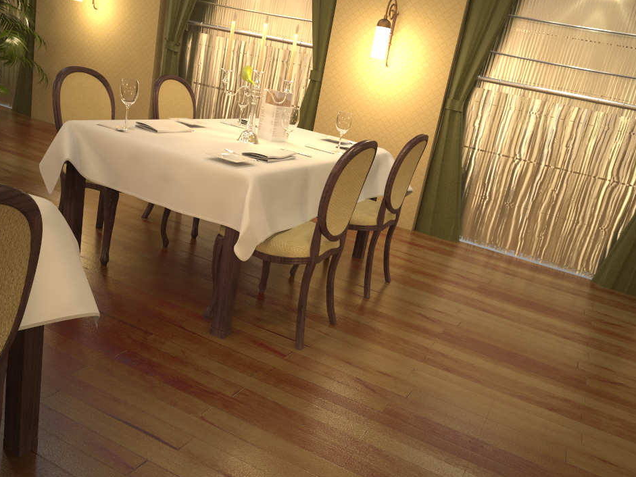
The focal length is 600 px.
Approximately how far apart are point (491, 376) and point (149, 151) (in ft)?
6.05

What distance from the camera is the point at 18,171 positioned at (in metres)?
4.58

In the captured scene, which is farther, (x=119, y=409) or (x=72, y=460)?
(x=119, y=409)

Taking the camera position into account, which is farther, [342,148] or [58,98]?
[342,148]

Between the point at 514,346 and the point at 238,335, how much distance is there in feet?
4.83

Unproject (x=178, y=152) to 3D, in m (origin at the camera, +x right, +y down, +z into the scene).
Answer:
(-0.59, -0.37, 2.56)

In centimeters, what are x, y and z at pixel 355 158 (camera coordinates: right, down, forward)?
(16, -33, 250)

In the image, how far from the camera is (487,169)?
4.93 meters

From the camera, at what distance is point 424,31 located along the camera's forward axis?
15.6 ft

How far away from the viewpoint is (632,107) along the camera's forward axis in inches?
172

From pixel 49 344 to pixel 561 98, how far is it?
401cm

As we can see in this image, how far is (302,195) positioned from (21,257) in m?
1.79

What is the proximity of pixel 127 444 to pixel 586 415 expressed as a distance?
1.90 meters

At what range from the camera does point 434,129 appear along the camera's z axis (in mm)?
4869

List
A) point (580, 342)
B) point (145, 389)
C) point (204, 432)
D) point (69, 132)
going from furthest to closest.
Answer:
point (580, 342) > point (69, 132) > point (145, 389) > point (204, 432)

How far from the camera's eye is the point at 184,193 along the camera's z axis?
2.54m

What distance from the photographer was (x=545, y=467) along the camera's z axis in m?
2.16

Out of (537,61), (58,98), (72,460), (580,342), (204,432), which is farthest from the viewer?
(537,61)

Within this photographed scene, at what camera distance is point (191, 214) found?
2.55 m

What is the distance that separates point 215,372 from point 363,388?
60 centimetres

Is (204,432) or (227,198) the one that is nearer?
(204,432)

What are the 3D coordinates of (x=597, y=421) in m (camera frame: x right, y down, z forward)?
(1.19, 0.79, 2.55)

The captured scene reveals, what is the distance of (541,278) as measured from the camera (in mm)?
4453
